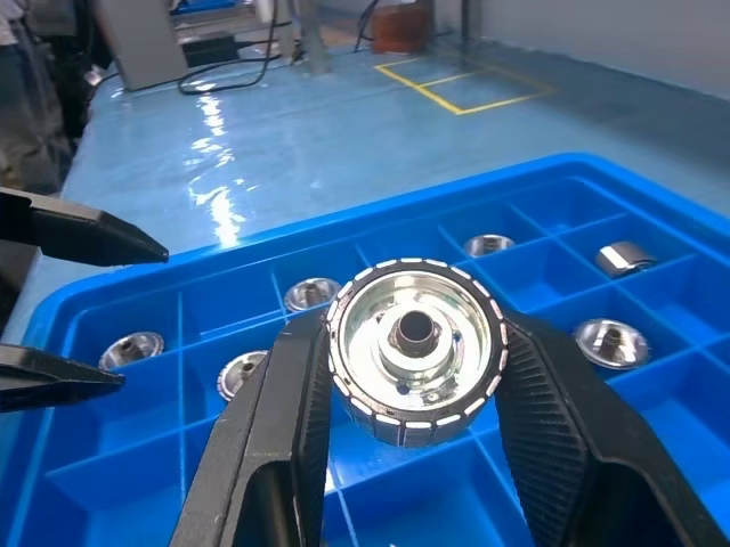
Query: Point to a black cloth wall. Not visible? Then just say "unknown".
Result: unknown
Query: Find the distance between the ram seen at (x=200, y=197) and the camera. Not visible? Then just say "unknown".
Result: unknown
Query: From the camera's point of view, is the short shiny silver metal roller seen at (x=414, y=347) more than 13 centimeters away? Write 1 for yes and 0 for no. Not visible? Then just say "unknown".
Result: 0
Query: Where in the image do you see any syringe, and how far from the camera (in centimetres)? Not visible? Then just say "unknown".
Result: unknown
